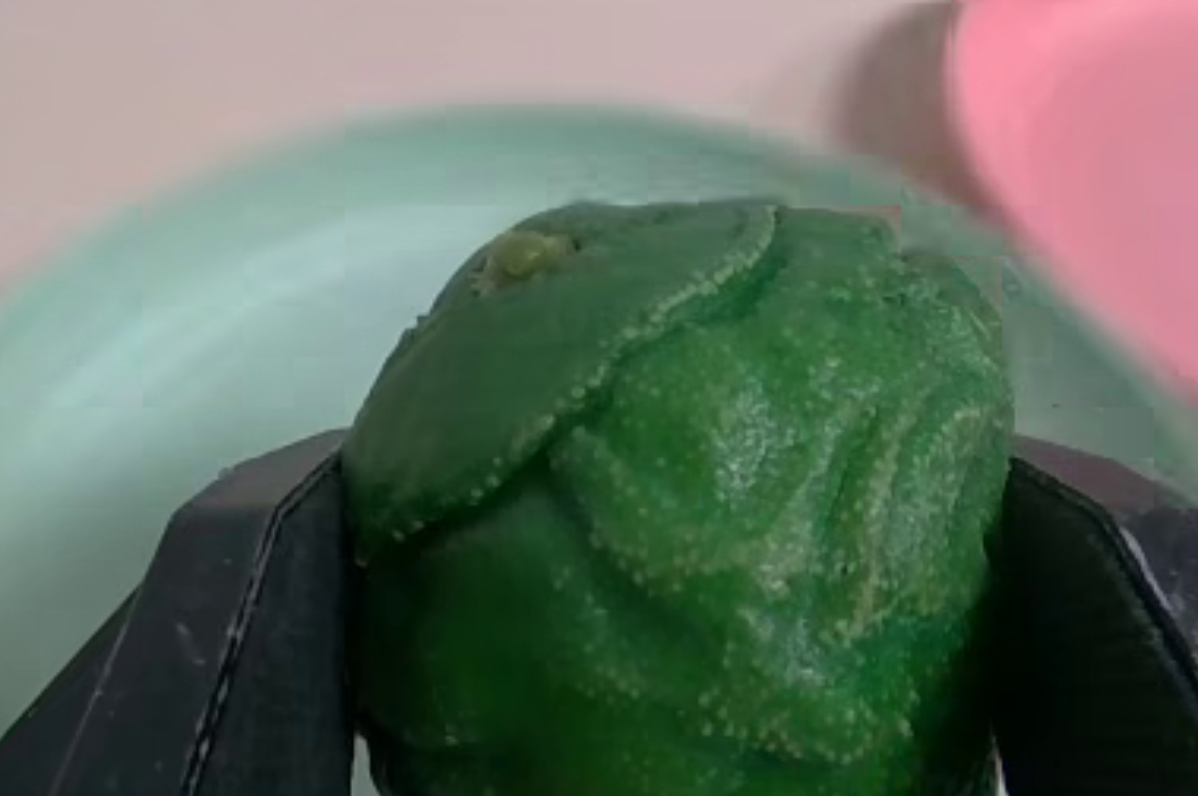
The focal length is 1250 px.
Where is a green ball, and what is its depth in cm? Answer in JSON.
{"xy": [678, 465], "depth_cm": 7.6}
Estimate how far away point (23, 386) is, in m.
0.19
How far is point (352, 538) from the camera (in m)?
0.09
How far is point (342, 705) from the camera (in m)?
0.09
